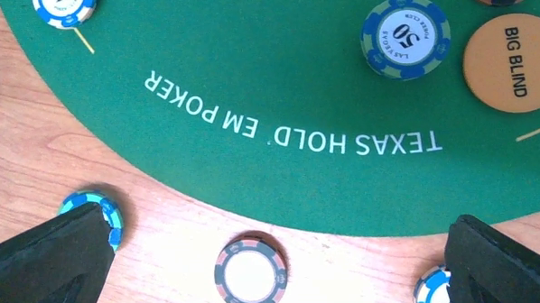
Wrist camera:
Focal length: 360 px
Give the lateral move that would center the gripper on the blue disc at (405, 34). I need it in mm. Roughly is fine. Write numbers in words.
Fifty-nine millimetres to the right.

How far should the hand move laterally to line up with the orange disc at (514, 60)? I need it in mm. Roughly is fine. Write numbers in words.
One hundred fourteen millimetres to the right.

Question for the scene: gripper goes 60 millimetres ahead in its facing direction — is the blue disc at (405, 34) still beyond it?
Yes.

